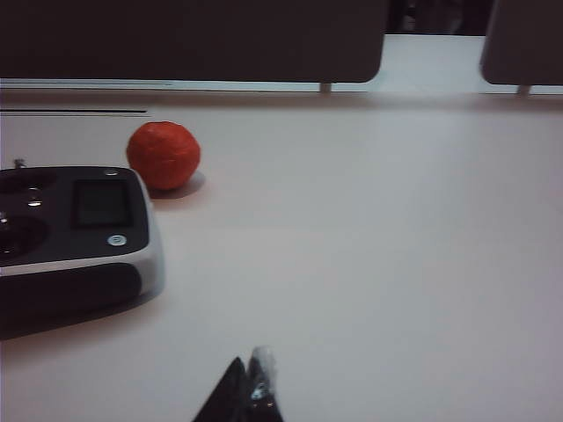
Question: From the camera's point of view, is the spot at (68,309) more than 10 cm away?
Answer: yes

Question: From the camera's point of view, is the spot at (40,139) more than 70 cm away?
Answer: no

Question: From the camera's point of view, is the spot at (237,198) more than 20 cm away?
Answer: yes

Question: From the camera's point of view, is the spot at (94,383) more than 30 cm away?
Answer: no

Question: From the camera's point of view, is the spot at (274,251) more than 60 cm away?
Answer: no

Question: From the camera's point of view, is the spot at (499,238) more than 20 cm away?
Answer: yes

Question: Depth reading at the spot at (456,403) in centimetres?
Answer: 24.4 cm

